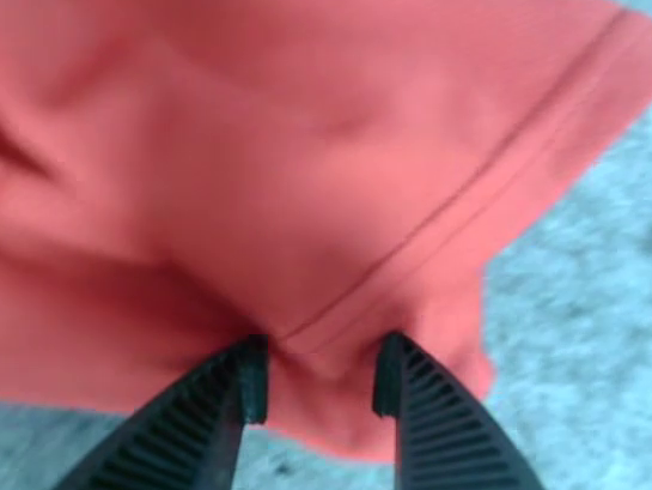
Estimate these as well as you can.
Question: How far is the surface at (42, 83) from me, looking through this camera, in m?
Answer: ~0.130 m.

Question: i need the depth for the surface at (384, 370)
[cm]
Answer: ~11.7 cm.

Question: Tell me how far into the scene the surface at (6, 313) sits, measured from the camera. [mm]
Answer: ~136 mm.

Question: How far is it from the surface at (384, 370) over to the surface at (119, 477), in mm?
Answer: ~57 mm.

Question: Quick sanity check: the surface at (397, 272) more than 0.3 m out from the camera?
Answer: No.

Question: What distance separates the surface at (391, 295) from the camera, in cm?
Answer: ~12.9 cm.

